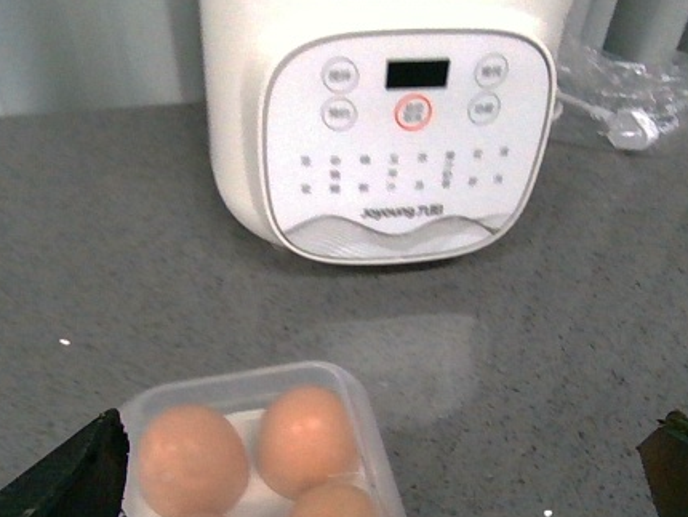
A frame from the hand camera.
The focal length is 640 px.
As far as I can tell, the spot at 495,292 is 38.9 cm from the camera.
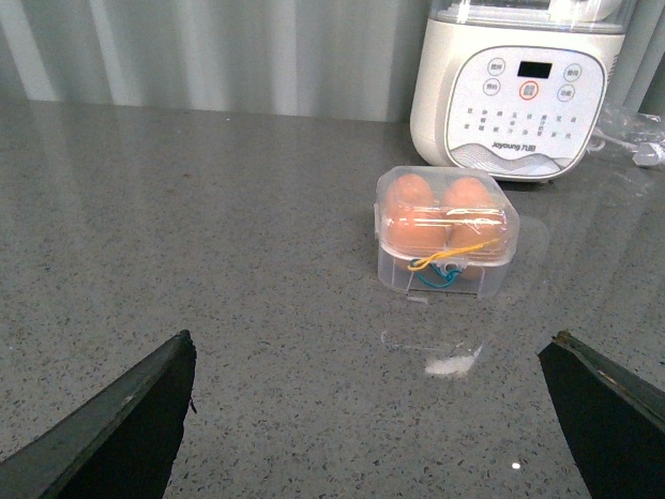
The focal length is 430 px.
As far as I can tell, the shut box located at 446,242 is 29.3 cm from the camera.
